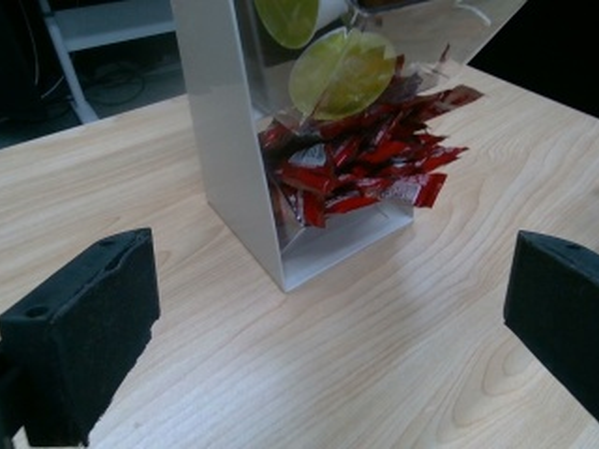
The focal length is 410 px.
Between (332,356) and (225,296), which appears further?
(225,296)

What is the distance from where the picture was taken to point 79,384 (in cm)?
6.5

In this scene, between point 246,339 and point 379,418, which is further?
point 246,339

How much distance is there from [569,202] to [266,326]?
12.14 inches

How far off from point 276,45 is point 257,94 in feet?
0.130

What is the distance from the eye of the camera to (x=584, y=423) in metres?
0.240

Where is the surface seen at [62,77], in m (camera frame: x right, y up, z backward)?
(-1.005, 0.623, -1.692)

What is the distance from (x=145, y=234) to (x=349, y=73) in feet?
0.452

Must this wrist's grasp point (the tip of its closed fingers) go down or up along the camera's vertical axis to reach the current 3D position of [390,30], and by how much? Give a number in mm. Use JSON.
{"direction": "up", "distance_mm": 87}

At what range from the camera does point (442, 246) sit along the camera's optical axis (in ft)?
1.113

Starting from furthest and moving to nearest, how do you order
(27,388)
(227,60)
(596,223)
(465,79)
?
(465,79) → (596,223) → (227,60) → (27,388)

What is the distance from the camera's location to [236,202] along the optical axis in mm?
305

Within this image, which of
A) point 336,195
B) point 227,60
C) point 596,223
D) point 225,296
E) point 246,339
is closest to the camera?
point 227,60

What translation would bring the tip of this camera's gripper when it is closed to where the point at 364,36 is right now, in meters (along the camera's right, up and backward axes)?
(0.019, 0.084, -0.051)

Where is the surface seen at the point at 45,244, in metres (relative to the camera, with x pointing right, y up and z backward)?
(-0.208, -0.016, -0.327)

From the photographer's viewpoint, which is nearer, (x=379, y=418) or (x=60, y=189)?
(x=379, y=418)

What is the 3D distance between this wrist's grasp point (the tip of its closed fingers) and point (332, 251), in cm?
21.6

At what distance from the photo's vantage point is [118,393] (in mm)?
242

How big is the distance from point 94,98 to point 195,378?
187.4 cm

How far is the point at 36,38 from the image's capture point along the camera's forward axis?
5.205 ft

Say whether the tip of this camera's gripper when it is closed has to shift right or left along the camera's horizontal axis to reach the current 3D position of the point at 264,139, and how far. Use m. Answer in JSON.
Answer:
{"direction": "left", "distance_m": 0.028}

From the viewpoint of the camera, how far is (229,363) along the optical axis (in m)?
0.259

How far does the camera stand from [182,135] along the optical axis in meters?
0.447

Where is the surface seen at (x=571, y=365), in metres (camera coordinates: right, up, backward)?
(0.052, -0.027, -0.077)

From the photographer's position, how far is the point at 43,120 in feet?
5.406

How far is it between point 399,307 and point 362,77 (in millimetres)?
167

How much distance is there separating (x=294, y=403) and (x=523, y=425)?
0.134 m
